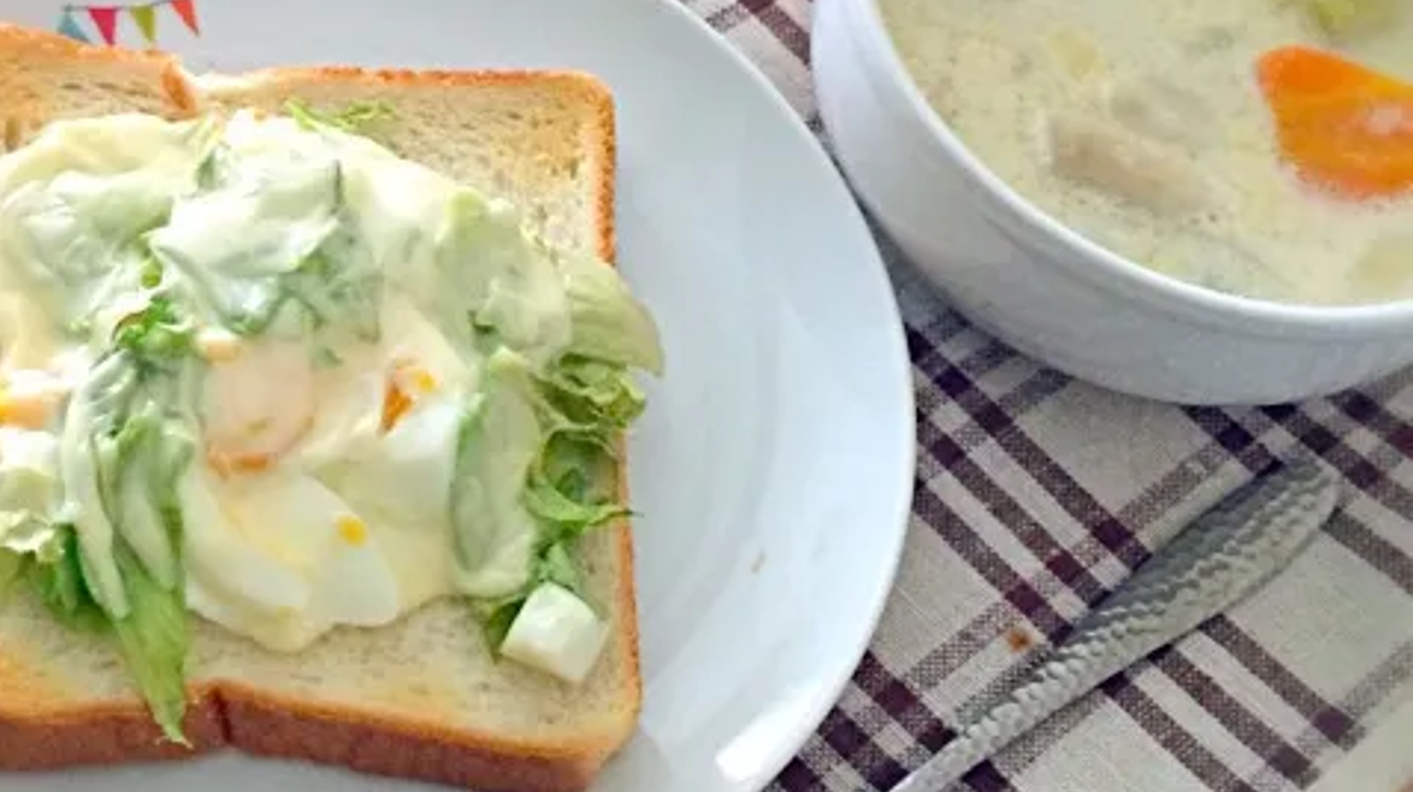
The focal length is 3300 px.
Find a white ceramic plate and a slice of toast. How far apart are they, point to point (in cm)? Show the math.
White ceramic plate: pixel (707, 438), depth ≈ 57.8 cm
Slice of toast: pixel (235, 681), depth ≈ 52.9 cm
Gap in the image plane ≈ 9.0 cm
Depth gap = 57.8 - 52.9 = 4.9 cm
Straight-line distance = sqrt(gap in the image plane^2 + depth gap^2) = sqrt(9.0^2 + 4.9^2) = 10.2 cm
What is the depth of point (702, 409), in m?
0.58
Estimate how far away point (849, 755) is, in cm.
55.9
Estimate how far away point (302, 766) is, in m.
0.54
